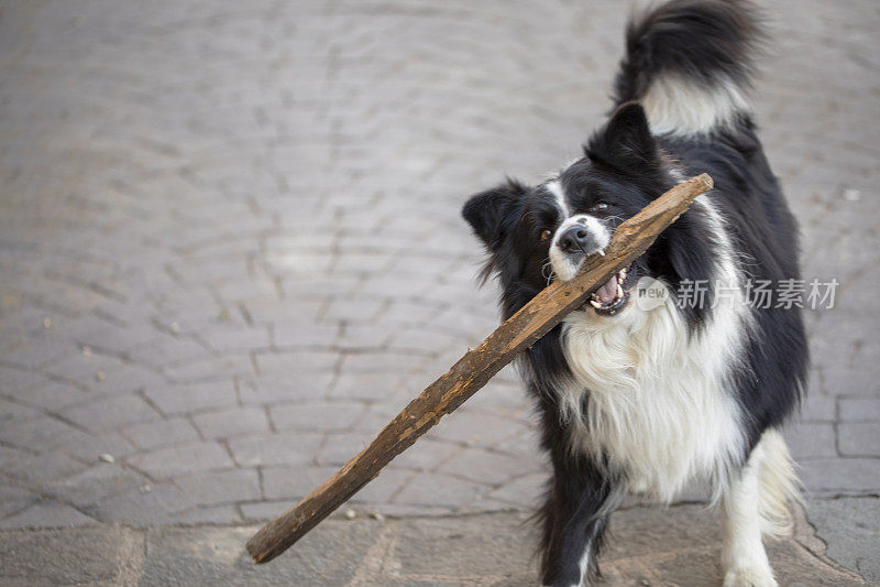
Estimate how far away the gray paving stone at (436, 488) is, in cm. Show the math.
Opposite edges: (404, 487), (483, 493)
Actual size ≈ 30.7 cm
Size in pixels = √((483 - 404)² + (493 - 487)²) = 79 px
Focal length ≈ 910 px
Distance from the camera = focal length × actual size / size in pixels = 910 × 30.7 / 79 = 353.6 cm
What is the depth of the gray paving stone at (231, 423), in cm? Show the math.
Opposite edges: (197, 428), (267, 417)
Actual size ≈ 30.4 cm
Size in pixels = √((267 - 197)² + (428 - 417)²) = 71 px
Distance from the camera = focal length × actual size / size in pixels = 910 × 30.4 / 71 = 389.6 cm
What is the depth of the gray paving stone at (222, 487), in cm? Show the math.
Opposite edges: (180, 491), (258, 482)
Actual size ≈ 30.8 cm
Size in pixels = √((258 - 180)² + (491 - 482)²) = 79 px
Distance from the camera = focal length × actual size / size in pixels = 910 × 30.8 / 79 = 354.8 cm
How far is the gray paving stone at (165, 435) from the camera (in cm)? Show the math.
Opposite edges: (129, 440), (193, 427)
Actual size ≈ 27.7 cm
Size in pixels = √((193 - 129)² + (440 - 427)²) = 65 px
Distance from the camera = focal length × actual size / size in pixels = 910 × 27.7 / 65 = 387.8 cm
